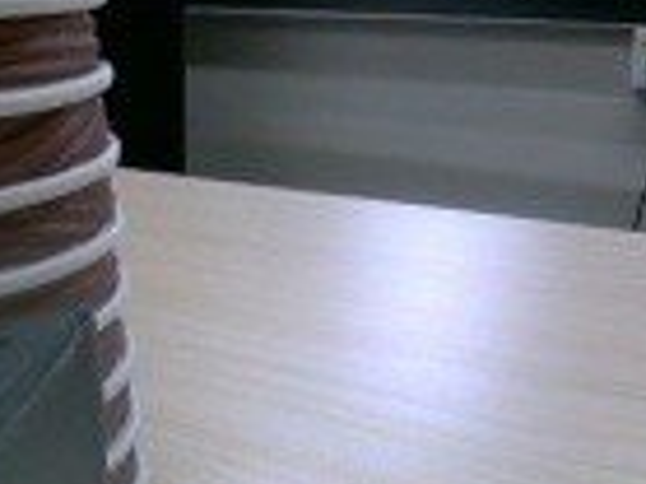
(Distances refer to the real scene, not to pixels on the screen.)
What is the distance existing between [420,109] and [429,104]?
1.9 centimetres

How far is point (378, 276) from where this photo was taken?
17.45 inches

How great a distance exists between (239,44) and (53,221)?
1.61 meters

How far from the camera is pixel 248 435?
0.983ft

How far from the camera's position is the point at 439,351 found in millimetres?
359

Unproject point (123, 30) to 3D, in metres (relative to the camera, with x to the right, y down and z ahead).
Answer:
(-0.262, -0.280, 1.388)

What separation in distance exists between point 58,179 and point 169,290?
262mm

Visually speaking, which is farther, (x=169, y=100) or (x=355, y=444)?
(x=169, y=100)

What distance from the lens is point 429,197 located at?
1632 mm

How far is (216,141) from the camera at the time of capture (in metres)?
1.83

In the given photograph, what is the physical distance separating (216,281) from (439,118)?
3.882 ft

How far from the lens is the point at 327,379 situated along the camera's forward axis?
338 millimetres

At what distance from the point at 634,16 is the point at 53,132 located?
1.27 metres

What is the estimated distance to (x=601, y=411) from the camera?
306 millimetres

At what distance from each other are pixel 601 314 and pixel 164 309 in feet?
0.57

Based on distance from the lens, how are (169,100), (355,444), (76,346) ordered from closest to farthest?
(76,346), (355,444), (169,100)

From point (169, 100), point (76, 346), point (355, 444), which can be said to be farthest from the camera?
point (169, 100)

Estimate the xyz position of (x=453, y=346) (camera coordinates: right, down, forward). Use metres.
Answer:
(0.048, 0.038, 0.362)

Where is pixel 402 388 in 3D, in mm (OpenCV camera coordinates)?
(26, 48, 328)

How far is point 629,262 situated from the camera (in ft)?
1.49

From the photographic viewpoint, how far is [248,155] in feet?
5.91
